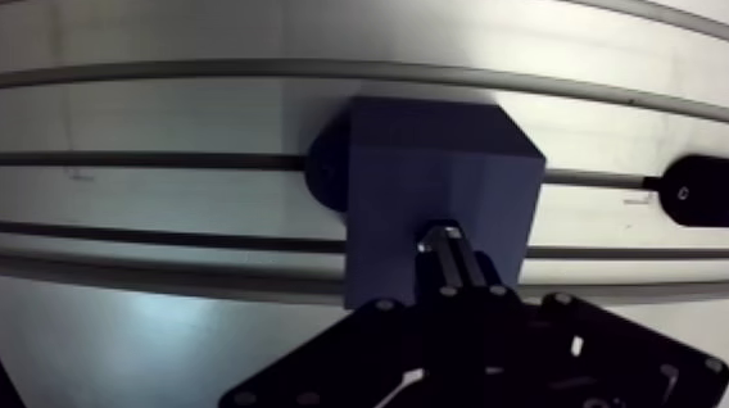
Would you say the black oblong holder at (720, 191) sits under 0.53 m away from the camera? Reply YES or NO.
YES
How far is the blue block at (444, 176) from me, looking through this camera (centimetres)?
Roughly 18.0 cm.
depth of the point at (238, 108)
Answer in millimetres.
Roughly 237 mm from the viewpoint.
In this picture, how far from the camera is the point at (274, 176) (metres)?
Somewhere near 0.255 m.
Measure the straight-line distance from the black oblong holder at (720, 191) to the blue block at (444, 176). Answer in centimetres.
Straight line: 19.9 cm.
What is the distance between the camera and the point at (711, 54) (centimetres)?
22.1 cm.
